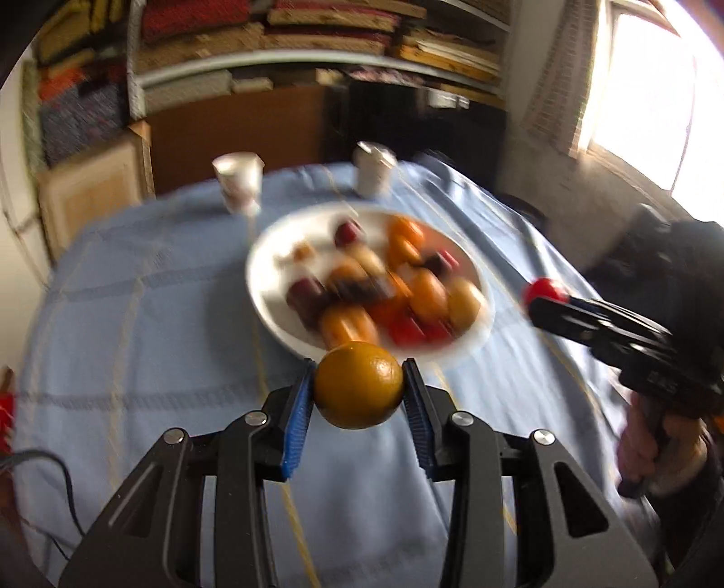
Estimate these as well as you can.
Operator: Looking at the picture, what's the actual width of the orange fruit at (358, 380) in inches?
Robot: about 1.4 in
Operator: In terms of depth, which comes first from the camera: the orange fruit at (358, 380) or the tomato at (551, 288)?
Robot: the orange fruit
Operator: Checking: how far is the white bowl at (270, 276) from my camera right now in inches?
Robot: about 11.0 in
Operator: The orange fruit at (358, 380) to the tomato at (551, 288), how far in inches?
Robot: about 4.9 in
